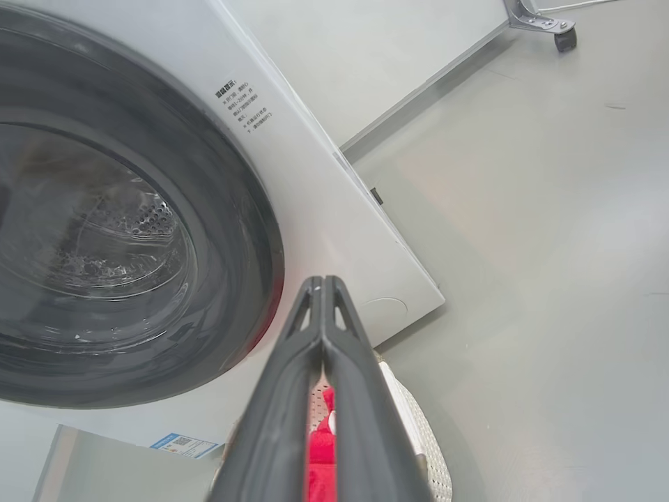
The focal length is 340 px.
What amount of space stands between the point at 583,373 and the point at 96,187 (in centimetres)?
62.4

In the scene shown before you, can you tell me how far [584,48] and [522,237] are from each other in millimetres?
551

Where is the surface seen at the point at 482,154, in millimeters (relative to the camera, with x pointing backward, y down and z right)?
(-790, -220, 339)

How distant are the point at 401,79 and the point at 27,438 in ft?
5.009

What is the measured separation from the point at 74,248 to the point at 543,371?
0.632 meters

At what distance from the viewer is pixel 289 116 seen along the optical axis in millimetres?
354

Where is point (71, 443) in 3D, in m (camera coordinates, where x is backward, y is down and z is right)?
(-1.093, 0.658, -0.902)

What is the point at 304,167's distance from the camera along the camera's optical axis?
1.258ft

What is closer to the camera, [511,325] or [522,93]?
[511,325]

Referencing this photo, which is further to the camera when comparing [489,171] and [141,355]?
[489,171]

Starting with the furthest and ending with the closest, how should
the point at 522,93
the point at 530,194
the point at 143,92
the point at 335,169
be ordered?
the point at 522,93 > the point at 530,194 > the point at 335,169 > the point at 143,92

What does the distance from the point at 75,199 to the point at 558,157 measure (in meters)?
0.776

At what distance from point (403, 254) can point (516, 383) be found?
233mm

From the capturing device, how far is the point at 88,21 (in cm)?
27.9

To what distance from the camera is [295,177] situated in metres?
0.387

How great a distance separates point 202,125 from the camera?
12.71 inches

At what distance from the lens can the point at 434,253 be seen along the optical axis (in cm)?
69.2

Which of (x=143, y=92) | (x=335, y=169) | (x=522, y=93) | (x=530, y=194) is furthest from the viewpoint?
(x=522, y=93)

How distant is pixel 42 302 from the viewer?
0.449m

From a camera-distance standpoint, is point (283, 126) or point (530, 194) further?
point (530, 194)

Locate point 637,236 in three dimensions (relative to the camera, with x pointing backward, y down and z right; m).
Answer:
(-0.472, -0.021, 0.432)

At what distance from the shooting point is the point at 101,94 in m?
0.293

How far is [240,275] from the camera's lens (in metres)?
0.411
